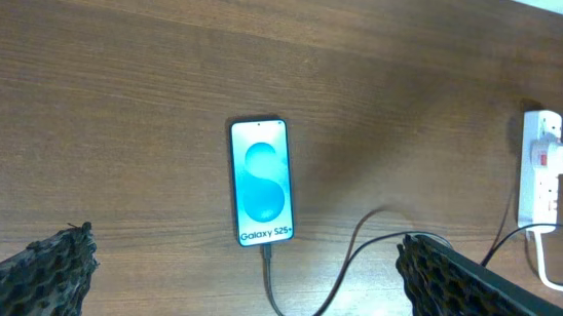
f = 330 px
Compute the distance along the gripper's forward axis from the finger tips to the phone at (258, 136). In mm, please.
311
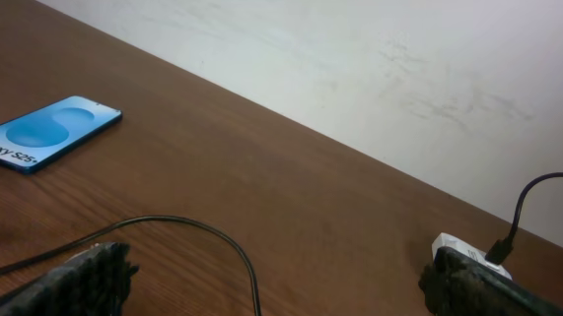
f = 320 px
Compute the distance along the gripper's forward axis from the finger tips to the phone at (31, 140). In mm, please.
243
